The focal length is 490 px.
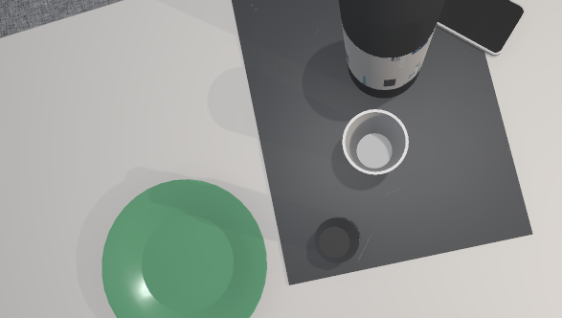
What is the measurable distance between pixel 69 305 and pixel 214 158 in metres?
0.254

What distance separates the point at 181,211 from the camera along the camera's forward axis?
0.610 metres

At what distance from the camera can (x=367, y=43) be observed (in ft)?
1.355

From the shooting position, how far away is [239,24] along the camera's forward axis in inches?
24.73

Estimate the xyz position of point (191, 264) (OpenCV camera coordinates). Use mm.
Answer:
(-107, 127, 603)

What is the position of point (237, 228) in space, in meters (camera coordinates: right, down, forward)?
(-0.051, 0.083, 0.590)

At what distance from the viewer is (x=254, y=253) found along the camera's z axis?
1.906ft

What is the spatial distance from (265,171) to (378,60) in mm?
218

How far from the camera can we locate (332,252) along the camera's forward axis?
473 millimetres

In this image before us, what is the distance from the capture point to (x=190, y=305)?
1.961 feet

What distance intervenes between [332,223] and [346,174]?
0.102 m

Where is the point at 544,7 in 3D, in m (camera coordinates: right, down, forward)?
(0.315, -0.182, 0.566)

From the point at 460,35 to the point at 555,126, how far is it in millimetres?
154

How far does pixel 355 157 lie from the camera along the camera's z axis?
1.828 feet

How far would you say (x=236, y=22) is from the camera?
2.064 feet

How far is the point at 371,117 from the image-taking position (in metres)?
0.523
